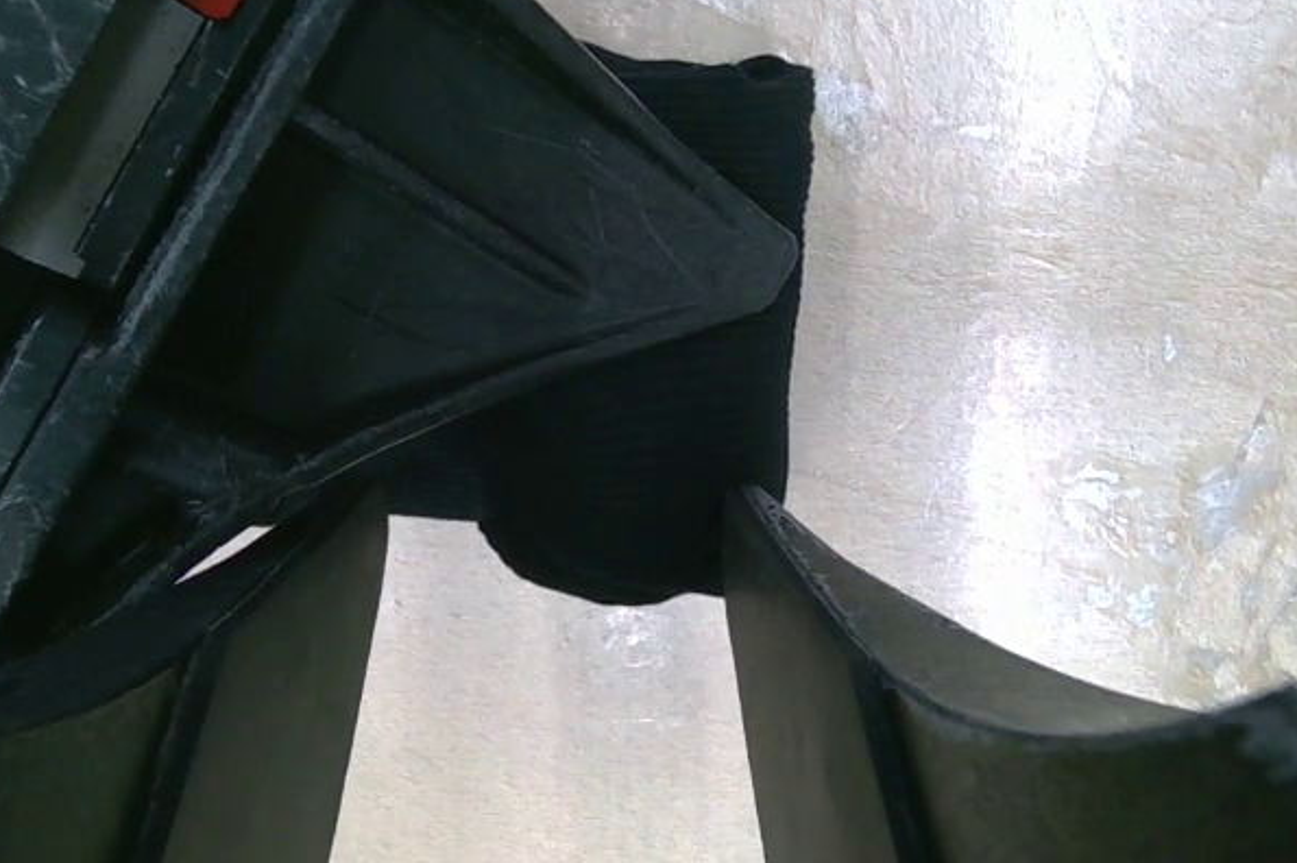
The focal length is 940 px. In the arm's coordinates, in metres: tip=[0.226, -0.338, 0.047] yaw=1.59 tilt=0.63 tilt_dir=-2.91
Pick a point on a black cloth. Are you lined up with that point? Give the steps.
Black cloth: pixel (589, 471)
Going straight down, the gripper lands at: (559, 486)
Offset right in the picture ≈ 0.005 m
Offset up in the picture ≈ 0.003 m
Picture right, in the arm's axes = (cos(yaw), sin(yaw)) = (cos(1.59), sin(1.59)) = (-0.019, 1.000)
Picture up, in the arm's axes = (-sin(yaw), cos(yaw)) = (-1.000, -0.019)
Move = offset right × picture right + offset up × picture up = 0.005 × (-0.019, 1.000) + 0.003 × (-1.000, -0.019) = (-0.003, 0.005) m
New position = tip + move = (0.226, -0.338) + (-0.003, 0.005) = (0.223, -0.333) m
Length of the move = √((-0.003)² + 0.005²) = 0.006 m
Lined up (within 0.02 m)? 0.006 < 0.02, so yes
